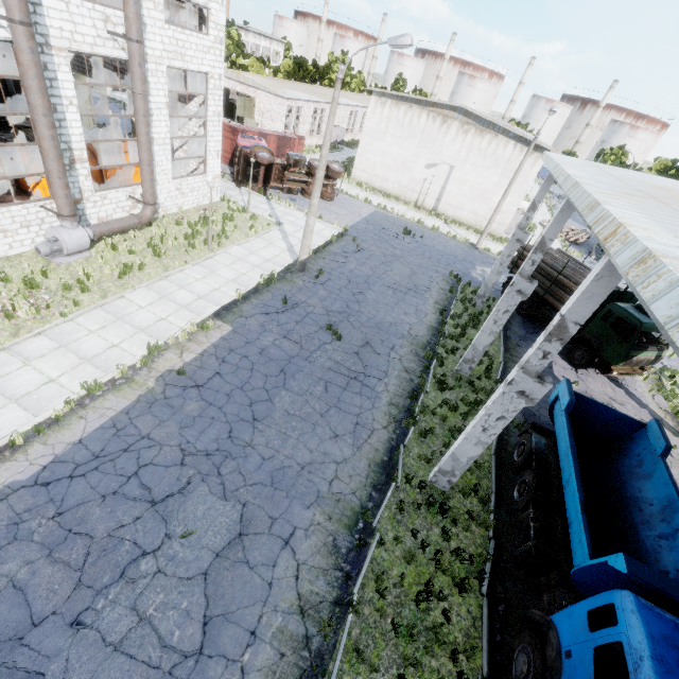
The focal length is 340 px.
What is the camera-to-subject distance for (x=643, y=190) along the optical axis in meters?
8.52

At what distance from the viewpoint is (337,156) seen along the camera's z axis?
4388cm

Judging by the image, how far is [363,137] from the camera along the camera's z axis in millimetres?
33344

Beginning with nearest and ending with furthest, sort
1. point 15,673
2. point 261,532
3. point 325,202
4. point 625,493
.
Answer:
point 15,673 < point 261,532 < point 625,493 < point 325,202

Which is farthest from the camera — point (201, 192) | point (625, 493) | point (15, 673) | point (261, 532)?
point (201, 192)

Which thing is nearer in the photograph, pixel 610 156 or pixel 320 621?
pixel 320 621

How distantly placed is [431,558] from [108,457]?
851 centimetres

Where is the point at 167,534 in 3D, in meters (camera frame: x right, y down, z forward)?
(-3.89, 4.39, 7.66)

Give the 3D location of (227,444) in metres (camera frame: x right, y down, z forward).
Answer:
(-3.19, 2.98, 9.68)

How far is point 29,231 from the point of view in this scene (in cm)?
1371

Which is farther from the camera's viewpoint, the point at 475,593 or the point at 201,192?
the point at 201,192

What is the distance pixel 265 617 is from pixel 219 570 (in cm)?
137

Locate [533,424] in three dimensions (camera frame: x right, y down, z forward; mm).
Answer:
(6541, 2885, 11469)

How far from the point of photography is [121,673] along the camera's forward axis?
19.3 feet

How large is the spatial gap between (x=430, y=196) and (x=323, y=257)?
19.0 metres

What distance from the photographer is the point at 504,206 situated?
31.5 metres

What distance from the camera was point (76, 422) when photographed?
9.06 metres

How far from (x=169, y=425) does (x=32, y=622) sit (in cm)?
447

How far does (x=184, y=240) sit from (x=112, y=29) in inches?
327

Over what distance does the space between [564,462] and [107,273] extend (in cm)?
1751

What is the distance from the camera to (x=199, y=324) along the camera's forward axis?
12.8 metres

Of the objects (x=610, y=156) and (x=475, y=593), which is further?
(x=610, y=156)

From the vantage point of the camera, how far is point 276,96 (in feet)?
118
